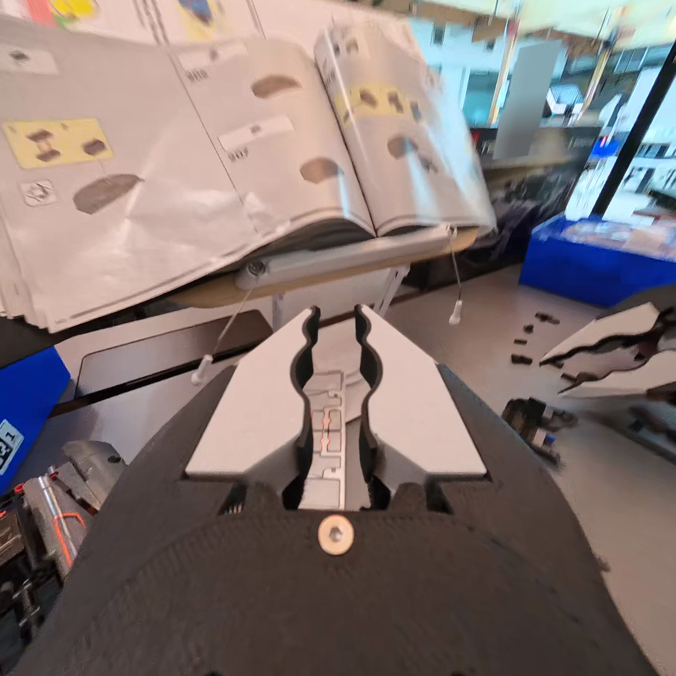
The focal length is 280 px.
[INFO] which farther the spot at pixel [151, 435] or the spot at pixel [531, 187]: The spot at pixel [531, 187]
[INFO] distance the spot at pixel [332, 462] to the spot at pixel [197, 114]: 30.7cm
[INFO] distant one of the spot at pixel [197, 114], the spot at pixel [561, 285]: The spot at pixel [561, 285]
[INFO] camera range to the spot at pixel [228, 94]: 21.7cm
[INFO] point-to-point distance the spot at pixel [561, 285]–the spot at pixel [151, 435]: 67.8cm
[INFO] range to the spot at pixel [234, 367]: 9.3cm
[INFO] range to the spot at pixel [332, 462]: 27.1cm
